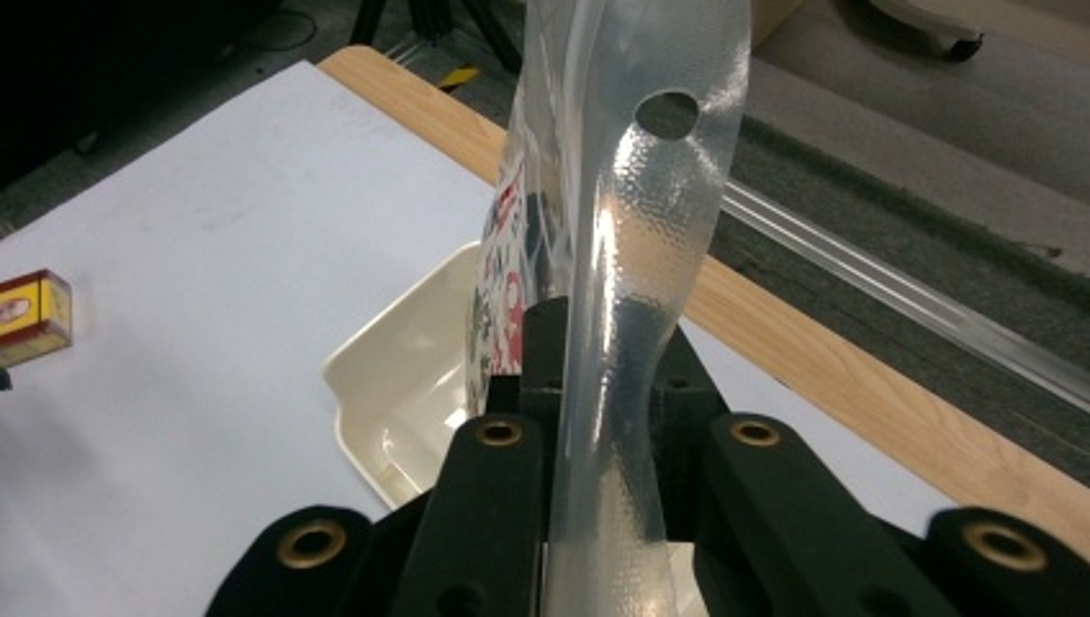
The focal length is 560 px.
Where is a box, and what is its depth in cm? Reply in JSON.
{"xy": [32, 314], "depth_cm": 39.1}
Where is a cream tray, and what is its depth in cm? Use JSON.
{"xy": [397, 386], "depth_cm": 34.9}
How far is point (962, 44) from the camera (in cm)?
138.6
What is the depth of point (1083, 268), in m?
1.09
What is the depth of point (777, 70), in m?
1.41
